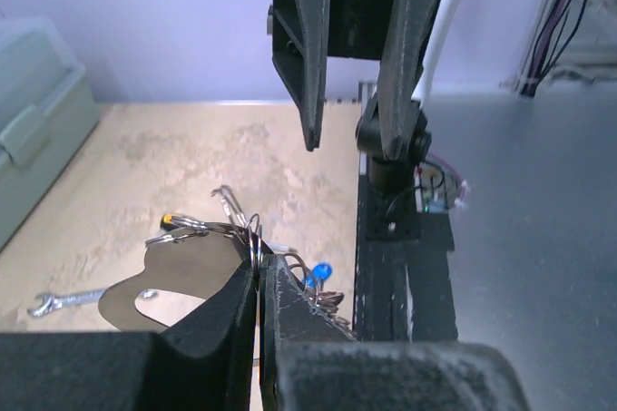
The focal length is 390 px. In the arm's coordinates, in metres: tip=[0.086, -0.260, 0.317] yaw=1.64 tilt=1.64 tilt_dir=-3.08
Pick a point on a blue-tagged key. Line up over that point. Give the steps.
Blue-tagged key: at (321, 270)
Going straight down, the gripper lands: below the image
Gap right in the image: about 0.021 m
Gap up in the image: about 0.203 m
Image right, in the arm's axes = (cos(yaw), sin(yaw)) = (cos(1.64), sin(1.64)) = (-0.069, 0.998)
Image up, in the arm's axes = (-sin(yaw), cos(yaw)) = (-0.998, -0.069)
Move = gap right * image right + gap up * image up = 0.021 * (-0.069, 0.998) + 0.203 * (-0.998, -0.069) = (-0.204, 0.007) m
Target = tip + move = (0.086, -0.260) + (-0.204, 0.007) = (-0.118, -0.253) m
Length of the move = sqrt((-0.204)^2 + 0.007^2) = 0.204 m
Already lined up (within 0.02 m)? 0.204 >= 0.02, so no
